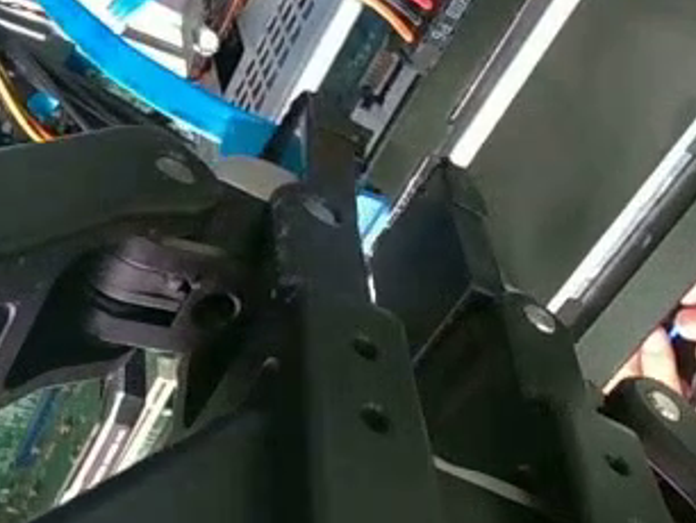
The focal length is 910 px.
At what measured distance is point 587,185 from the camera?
24.0 cm

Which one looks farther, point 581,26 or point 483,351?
point 581,26

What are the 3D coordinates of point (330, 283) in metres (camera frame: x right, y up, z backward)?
(-0.002, -0.002, -0.101)

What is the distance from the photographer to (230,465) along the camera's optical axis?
0.08 m

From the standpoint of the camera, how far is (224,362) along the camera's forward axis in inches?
4.45

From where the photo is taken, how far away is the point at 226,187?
11.6 centimetres

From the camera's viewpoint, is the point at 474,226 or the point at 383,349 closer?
the point at 383,349

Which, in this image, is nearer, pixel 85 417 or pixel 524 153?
pixel 524 153

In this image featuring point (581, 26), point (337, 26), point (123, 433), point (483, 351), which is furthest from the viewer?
point (123, 433)

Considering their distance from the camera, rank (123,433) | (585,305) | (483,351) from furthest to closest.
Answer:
1. (123,433)
2. (585,305)
3. (483,351)

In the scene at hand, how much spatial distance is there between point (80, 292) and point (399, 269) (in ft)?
0.19

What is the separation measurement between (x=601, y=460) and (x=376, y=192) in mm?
122

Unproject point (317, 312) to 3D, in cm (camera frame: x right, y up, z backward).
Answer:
(-0.3, -0.5, -9.2)

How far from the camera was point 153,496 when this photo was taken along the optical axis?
0.238 ft

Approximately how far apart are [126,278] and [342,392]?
36mm

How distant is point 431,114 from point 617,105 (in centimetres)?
7.0

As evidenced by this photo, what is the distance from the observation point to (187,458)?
0.255 feet

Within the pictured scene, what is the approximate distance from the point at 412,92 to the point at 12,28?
13.4 cm

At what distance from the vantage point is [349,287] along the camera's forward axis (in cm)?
10.2

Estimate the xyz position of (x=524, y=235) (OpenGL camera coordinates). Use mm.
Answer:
(51, 8, -265)

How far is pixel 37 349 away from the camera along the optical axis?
10.2 centimetres

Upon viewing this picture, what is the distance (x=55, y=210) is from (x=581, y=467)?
59 millimetres

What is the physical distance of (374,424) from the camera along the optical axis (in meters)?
0.08
